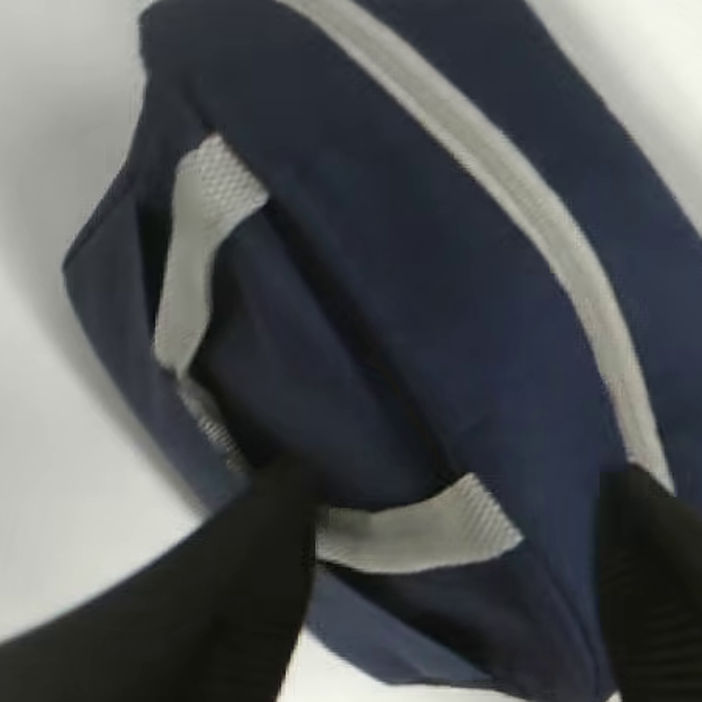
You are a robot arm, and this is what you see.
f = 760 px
Estimate the distance from the fingertips to the bag at (x=421, y=280). (Unit: inches)
Answer: 3.0
